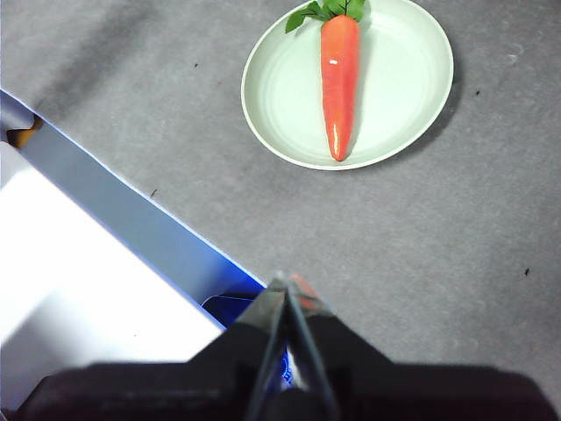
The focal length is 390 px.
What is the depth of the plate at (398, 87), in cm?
36.1
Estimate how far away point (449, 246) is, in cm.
32.5
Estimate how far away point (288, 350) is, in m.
0.118
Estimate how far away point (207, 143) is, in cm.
41.7
